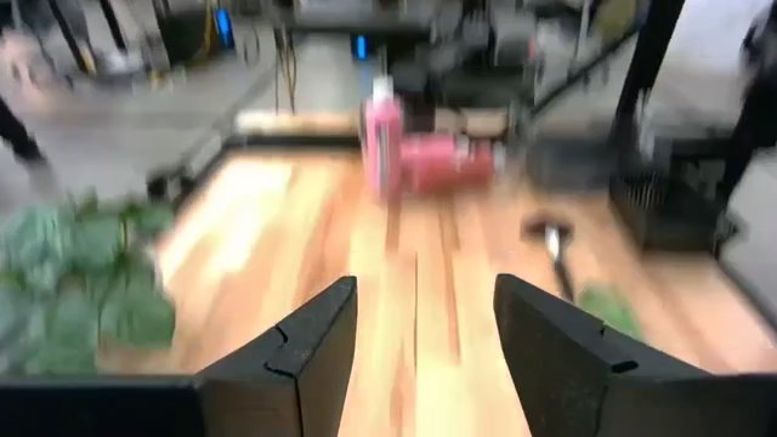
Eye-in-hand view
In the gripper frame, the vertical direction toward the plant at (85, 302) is down.
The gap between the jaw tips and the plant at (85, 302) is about 36.6 cm.
